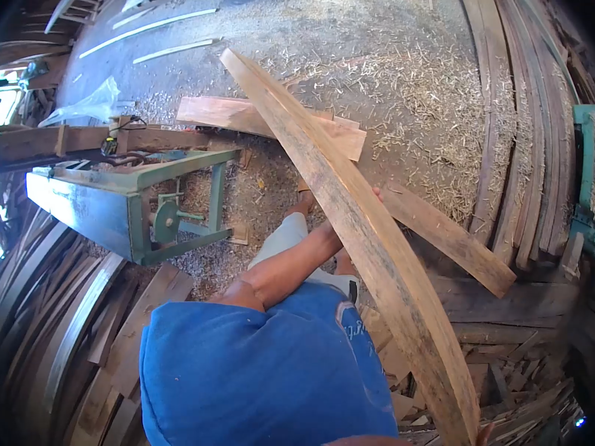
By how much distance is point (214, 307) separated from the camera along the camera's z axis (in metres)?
0.178

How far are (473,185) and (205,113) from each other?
1.517 meters

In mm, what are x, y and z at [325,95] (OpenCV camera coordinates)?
(149, -662, 1051)

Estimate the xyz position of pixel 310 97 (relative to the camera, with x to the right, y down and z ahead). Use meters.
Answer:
(0.073, -0.652, 1.063)

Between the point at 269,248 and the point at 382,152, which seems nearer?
the point at 269,248

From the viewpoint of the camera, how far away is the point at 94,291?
106.3 cm

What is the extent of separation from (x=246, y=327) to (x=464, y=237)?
112.4 cm

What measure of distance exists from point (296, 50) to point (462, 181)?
1162 mm

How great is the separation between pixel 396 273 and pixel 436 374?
0.173m

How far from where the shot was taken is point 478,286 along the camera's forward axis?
1.113 meters

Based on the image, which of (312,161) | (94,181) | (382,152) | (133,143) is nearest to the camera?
(312,161)

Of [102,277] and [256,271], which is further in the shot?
[102,277]

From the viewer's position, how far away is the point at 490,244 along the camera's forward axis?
997mm

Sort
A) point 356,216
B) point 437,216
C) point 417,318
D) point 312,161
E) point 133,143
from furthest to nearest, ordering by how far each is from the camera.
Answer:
point 437,216, point 133,143, point 312,161, point 356,216, point 417,318

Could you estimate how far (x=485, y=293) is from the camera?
111.9 cm

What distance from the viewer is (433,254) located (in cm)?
120.5

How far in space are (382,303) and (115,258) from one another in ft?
6.019

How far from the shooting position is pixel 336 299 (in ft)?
1.260

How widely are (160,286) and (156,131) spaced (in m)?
1.063

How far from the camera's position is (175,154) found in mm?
1060

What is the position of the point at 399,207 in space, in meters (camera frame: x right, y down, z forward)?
(0.496, -0.075, 1.029)

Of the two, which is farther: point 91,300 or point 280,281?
point 91,300

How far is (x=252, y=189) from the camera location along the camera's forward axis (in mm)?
1251
